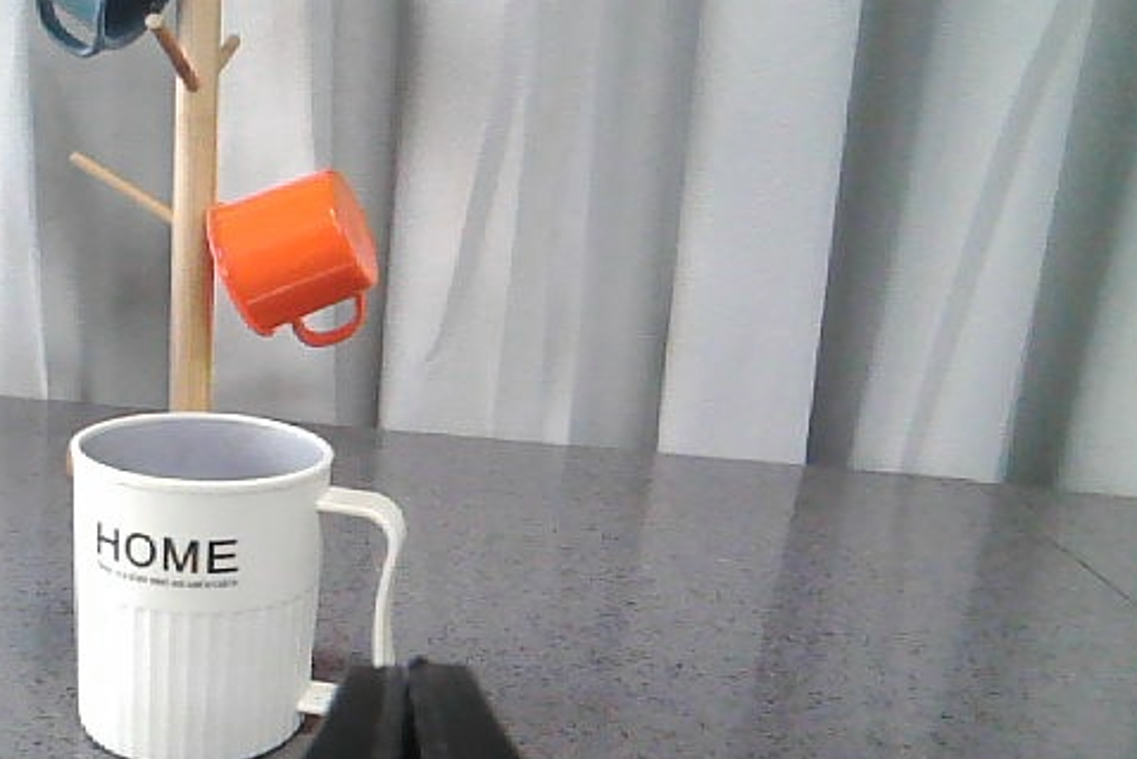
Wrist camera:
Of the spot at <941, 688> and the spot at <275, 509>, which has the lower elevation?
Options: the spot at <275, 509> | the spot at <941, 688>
the spot at <941, 688>
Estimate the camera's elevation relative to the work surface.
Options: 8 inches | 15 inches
8 inches
